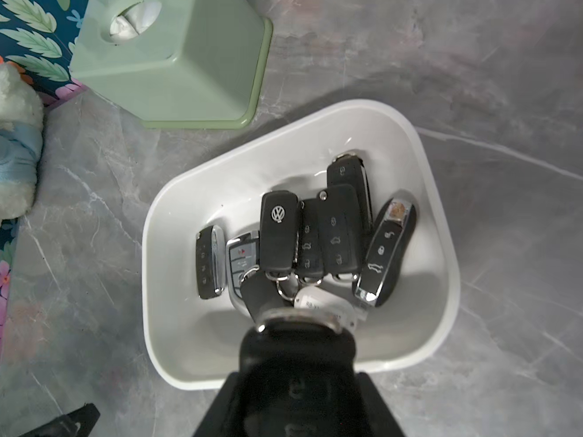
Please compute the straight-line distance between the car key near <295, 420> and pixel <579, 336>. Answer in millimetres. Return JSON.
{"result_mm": 204}

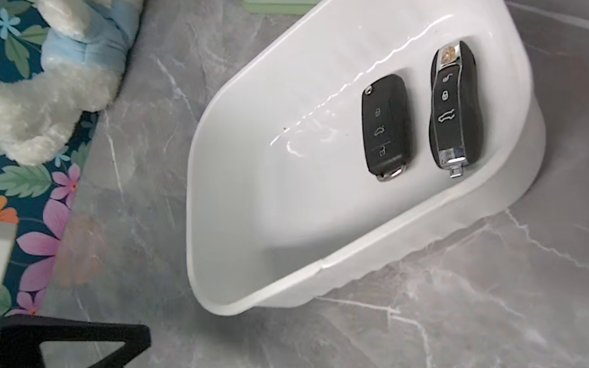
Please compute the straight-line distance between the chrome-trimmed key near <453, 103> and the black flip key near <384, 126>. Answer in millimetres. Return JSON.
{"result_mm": 48}

